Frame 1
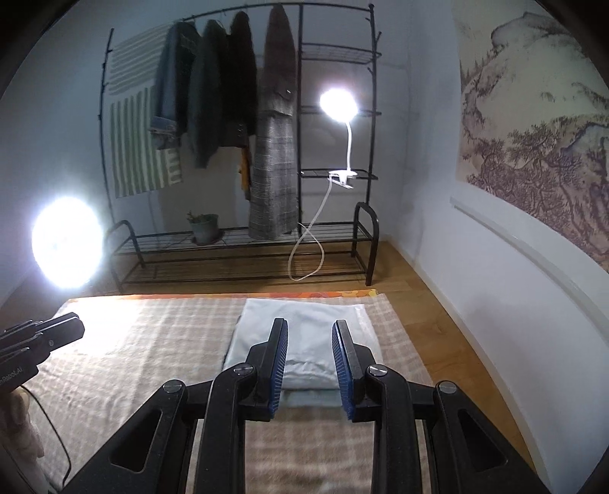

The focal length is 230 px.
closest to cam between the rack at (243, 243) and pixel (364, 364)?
Pixel (364, 364)

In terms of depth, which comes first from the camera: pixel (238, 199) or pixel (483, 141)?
Pixel (483, 141)

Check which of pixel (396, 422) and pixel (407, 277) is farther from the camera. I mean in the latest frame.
Pixel (407, 277)

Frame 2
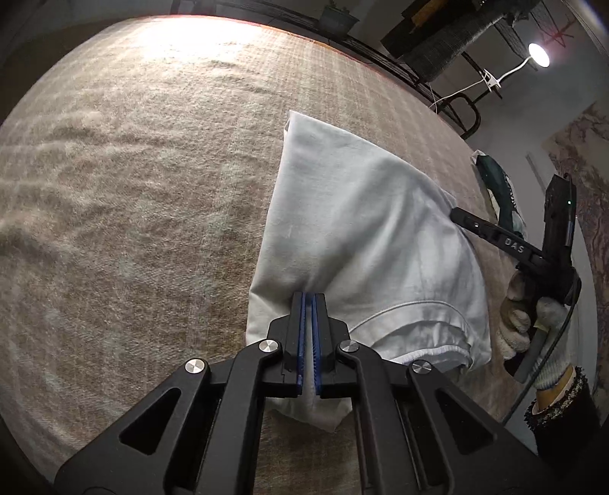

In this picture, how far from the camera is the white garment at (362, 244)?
15.2 cm

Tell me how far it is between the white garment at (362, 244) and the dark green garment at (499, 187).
44.3 cm

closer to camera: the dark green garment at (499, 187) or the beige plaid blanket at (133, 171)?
The beige plaid blanket

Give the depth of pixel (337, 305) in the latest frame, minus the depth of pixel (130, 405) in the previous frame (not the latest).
-16.3 cm

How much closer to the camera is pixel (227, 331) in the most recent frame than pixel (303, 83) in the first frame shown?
95.5 cm

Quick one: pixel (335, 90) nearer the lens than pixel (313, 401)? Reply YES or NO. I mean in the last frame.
NO

